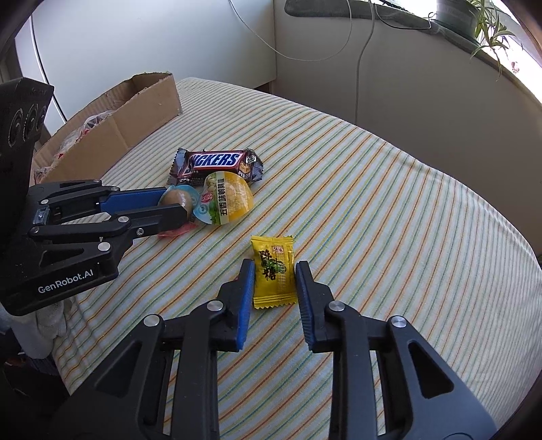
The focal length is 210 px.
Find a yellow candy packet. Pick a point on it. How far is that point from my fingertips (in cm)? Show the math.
Where the fingertips would meet: at (274, 271), depth ≈ 12.9 cm
Yellow candy packet: at (273, 254), depth ≈ 12.1 cm
Ahead = object depth - fingertip depth = 12.1 - 12.9 = -0.8 cm
Right of the fingertips ≈ 0.0 cm
Down from the fingertips ≈ -1.3 cm
Straight-line distance = sqrt(ahead^2 + right^2 + down^2) = sqrt((-0.8)^2 + 0.0^2 + (-1.3)^2) = 1.5 cm
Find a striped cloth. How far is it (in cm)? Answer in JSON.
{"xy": [398, 239], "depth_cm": 13.5}
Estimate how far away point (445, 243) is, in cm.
12.7
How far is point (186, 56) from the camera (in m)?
0.346
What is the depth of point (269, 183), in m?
0.169
